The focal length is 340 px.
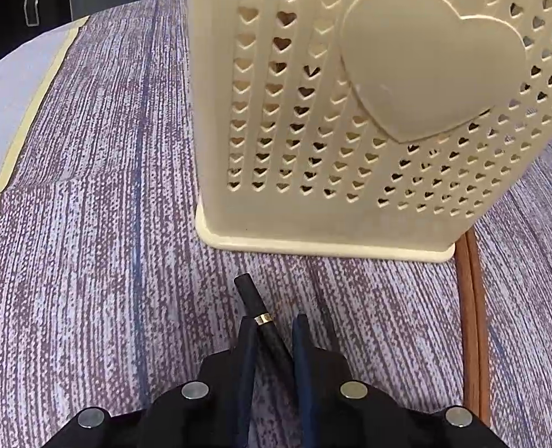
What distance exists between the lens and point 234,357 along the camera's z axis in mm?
92

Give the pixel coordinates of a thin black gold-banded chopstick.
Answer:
(260, 320)

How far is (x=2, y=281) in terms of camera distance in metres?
0.119

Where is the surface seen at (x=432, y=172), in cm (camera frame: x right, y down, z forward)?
(5.6, -1.9, 11.3)

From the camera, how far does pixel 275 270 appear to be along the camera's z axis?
14.6 centimetres

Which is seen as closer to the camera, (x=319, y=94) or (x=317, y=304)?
(x=319, y=94)

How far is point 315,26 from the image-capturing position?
0.071m

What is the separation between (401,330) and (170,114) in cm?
18.0

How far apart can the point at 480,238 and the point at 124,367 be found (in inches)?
7.76

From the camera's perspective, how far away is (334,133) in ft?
0.331

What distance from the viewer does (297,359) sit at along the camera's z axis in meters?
0.096

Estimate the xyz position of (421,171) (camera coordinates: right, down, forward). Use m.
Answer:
(0.051, -0.019, 0.112)

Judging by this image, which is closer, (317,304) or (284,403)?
(284,403)

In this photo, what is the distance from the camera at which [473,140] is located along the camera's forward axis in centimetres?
9.9

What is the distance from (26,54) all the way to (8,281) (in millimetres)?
278

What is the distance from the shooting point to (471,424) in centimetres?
5.9

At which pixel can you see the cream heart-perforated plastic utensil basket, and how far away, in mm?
[363,101], 88 mm

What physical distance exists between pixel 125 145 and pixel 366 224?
0.139 m

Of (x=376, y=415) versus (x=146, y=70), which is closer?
(x=376, y=415)
